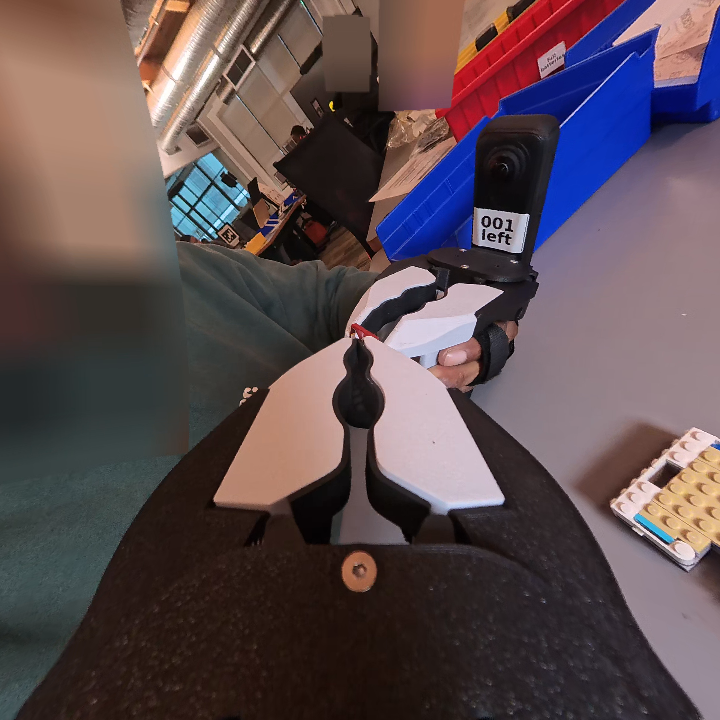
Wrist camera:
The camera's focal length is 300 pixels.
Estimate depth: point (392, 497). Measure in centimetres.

7.0

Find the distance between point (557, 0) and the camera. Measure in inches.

24.4

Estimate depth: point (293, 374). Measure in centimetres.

10.2

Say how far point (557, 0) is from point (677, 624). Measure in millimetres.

1017

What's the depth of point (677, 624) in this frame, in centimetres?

14.5

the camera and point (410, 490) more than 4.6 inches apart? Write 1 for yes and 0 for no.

0

